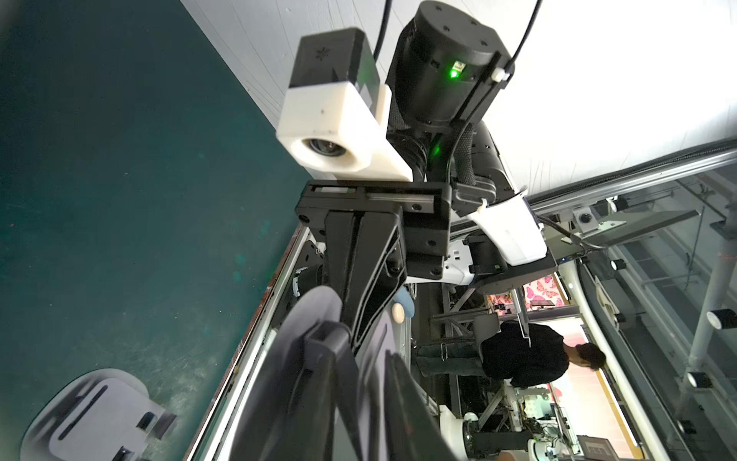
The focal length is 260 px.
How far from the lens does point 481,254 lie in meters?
0.394

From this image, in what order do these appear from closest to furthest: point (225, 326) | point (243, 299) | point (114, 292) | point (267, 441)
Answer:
1. point (267, 441)
2. point (114, 292)
3. point (225, 326)
4. point (243, 299)

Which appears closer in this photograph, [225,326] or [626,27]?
[225,326]

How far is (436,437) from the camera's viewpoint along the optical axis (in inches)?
2.34

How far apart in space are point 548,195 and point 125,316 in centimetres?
83.2

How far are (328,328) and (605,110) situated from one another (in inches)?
27.65

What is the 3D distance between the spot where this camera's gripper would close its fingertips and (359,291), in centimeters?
4.2

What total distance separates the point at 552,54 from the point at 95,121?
721 mm

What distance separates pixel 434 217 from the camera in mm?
164

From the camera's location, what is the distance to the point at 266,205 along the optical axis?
51.6cm

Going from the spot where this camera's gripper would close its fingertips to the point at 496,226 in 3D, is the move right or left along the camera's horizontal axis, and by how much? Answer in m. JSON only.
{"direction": "right", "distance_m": 0.158}

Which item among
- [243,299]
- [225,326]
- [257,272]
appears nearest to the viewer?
[225,326]

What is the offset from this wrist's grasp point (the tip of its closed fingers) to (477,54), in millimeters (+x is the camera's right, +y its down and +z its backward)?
(70, -147, -64)

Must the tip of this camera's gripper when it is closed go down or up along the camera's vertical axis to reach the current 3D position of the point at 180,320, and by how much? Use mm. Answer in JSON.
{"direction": "down", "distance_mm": 68}

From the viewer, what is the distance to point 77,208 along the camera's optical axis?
27.8cm

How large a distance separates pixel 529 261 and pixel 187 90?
59.3 centimetres

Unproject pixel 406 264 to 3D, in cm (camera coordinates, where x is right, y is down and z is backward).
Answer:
(3.0, 2.7, -18.2)

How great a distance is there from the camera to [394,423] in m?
0.068

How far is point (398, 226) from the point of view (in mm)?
149

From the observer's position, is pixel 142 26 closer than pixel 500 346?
Yes

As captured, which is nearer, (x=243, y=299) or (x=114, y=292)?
(x=114, y=292)

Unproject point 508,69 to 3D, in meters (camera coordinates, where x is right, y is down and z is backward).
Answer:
(0.097, -0.096, -0.174)

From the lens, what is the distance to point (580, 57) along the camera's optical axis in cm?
47.7

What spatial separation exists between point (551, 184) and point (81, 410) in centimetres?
86.4

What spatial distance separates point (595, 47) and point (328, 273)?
2.067ft

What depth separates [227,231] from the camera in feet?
1.392

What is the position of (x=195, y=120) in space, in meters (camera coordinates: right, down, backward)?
(-0.281, -0.159, -0.431)
